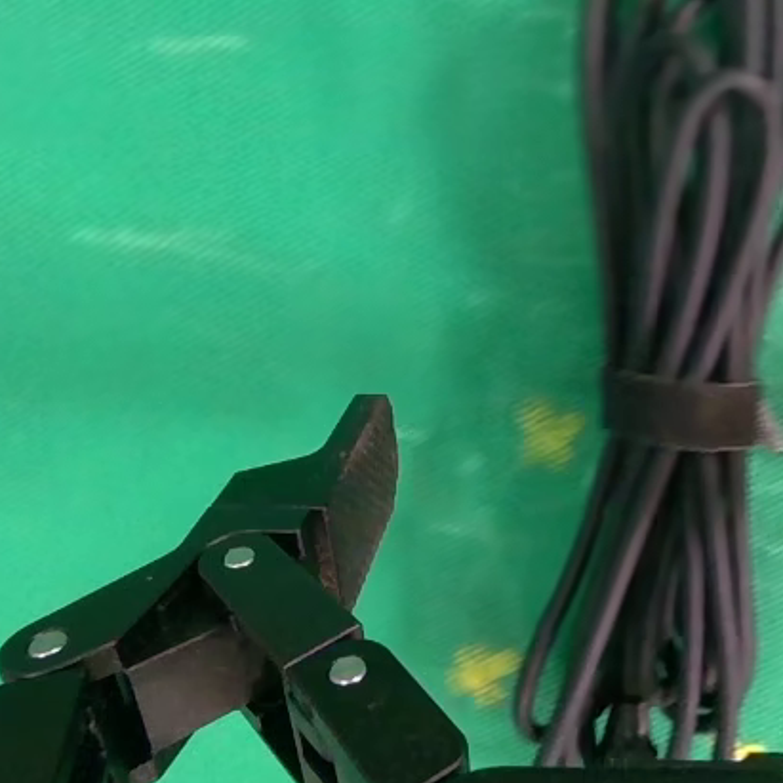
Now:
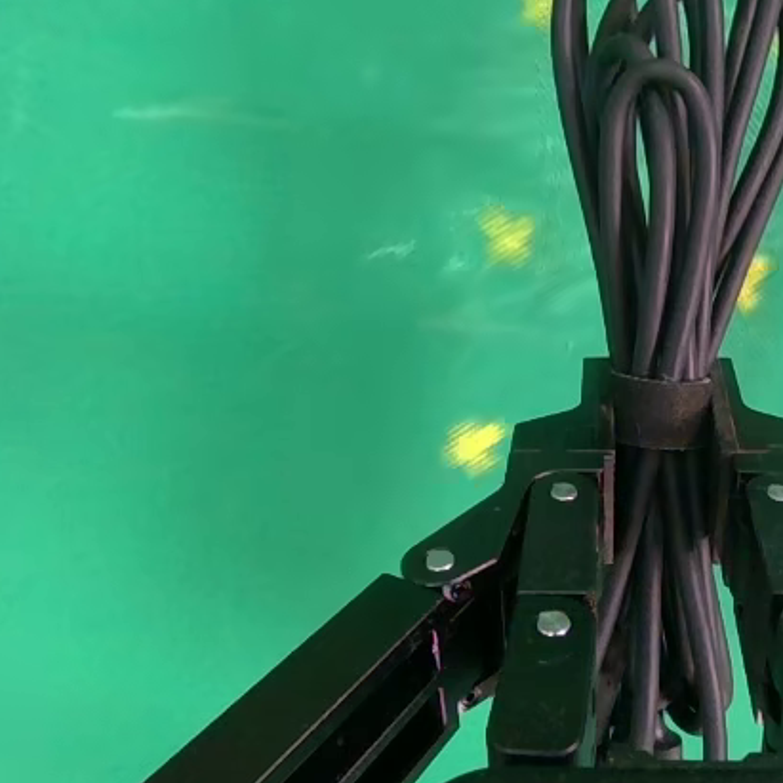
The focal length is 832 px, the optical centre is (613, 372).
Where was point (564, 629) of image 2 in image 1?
on the gripper
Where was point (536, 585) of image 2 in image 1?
on the gripper
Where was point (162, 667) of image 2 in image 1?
out of view
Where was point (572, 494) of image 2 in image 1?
on the gripper
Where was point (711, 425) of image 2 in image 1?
on the gripper
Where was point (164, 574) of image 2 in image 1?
out of view
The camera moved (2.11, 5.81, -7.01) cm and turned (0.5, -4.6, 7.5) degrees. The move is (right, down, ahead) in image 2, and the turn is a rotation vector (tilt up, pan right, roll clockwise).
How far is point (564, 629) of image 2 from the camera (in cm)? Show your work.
Match in image 1: it moves with the camera, so can't triangulate
Depth by eye ≈ 9.4 cm
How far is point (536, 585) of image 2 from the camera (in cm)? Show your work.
Match in image 1: it moves with the camera, so can't triangulate
Depth by eye ≈ 10.2 cm
